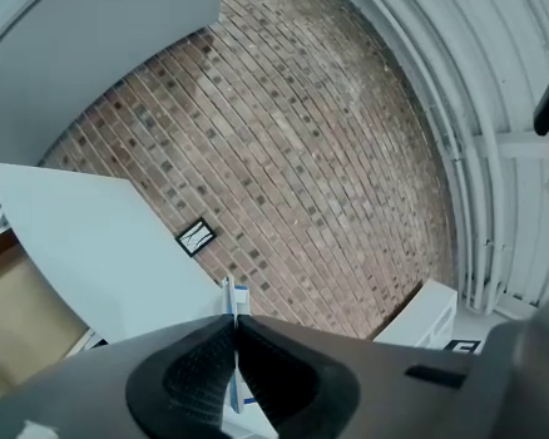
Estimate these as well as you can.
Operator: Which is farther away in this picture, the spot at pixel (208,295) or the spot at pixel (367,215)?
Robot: spot at pixel (367,215)
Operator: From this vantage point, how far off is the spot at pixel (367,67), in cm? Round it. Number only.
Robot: 96
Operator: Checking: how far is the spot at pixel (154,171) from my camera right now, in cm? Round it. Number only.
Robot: 68
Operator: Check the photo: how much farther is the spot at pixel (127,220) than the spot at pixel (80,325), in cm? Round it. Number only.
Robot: 19
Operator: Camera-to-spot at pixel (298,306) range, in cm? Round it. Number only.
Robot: 103
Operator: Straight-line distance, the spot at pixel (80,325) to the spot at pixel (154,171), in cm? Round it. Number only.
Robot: 63
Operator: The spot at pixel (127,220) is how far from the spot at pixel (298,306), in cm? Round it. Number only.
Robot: 95
